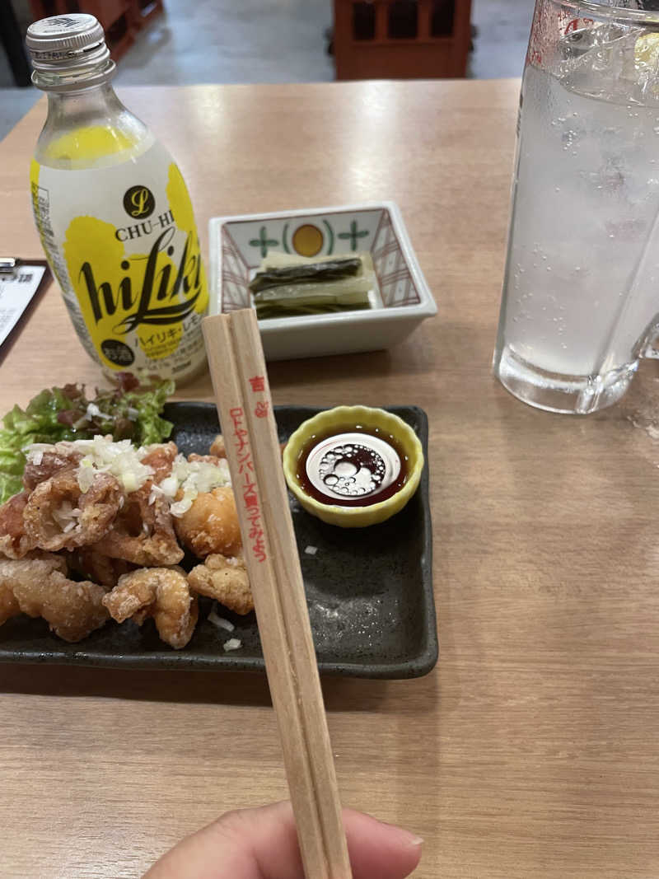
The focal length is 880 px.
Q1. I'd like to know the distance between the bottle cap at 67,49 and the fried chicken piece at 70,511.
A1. Approximately 18.4 cm.

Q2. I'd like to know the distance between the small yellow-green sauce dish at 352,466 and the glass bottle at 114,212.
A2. Approximately 15.6 cm.

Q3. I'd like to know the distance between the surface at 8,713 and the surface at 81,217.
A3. Approximately 20.9 cm.

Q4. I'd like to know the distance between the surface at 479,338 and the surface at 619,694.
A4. Approximately 21.8 cm.

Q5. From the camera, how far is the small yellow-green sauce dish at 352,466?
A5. Depth: 40.7 cm.

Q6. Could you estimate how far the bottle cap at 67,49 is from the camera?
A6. Roughly 34.8 cm.

